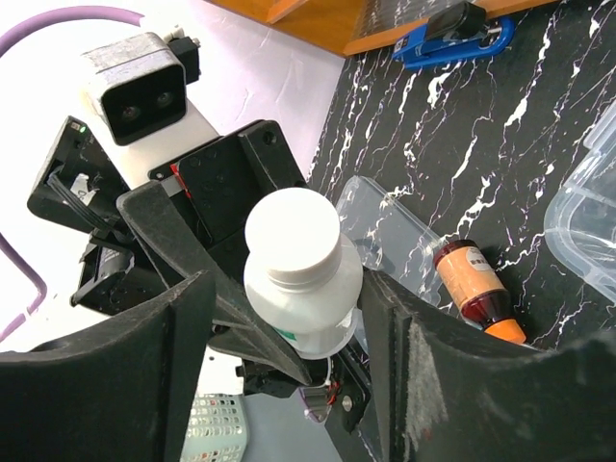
Input: How far does the brown bottle near (x=476, y=289) sit from the point at (x=32, y=44)?
A: 158cm
B: 100cm
C: 64cm
D: 41cm
Output: C
Input: How far does the point at (x=199, y=36) sit from the point at (x=386, y=405)?
A: 176cm
B: 105cm
C: 63cm
D: 293cm
Output: C
Input: How far does the point at (x=211, y=152) sit from the point at (x=468, y=273)?
A: 3cm
B: 6cm
C: 24cm
D: 12cm
Output: C
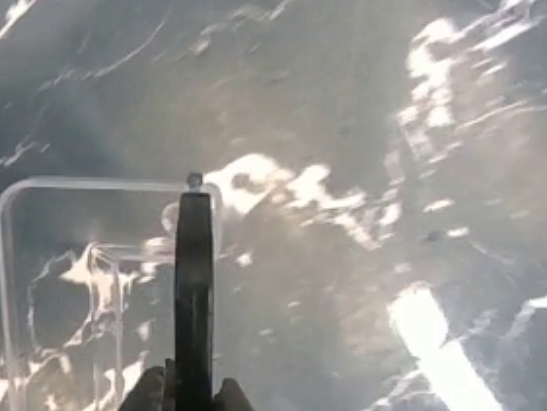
Input: How far does the point at (x=39, y=80) sit from the point at (x=544, y=69)?
A: 16cm
B: 54cm
C: 36cm
D: 24cm
Output: A
Input: How far does the point at (x=345, y=10) sit from the point at (x=49, y=106)?
A: 2cm
B: 1cm
C: 9cm
D: 5cm
Output: C
Input: How far does the point at (x=254, y=137) sit from the point at (x=462, y=80)?
A: 10cm
B: 22cm
C: 7cm
D: 15cm
Output: C
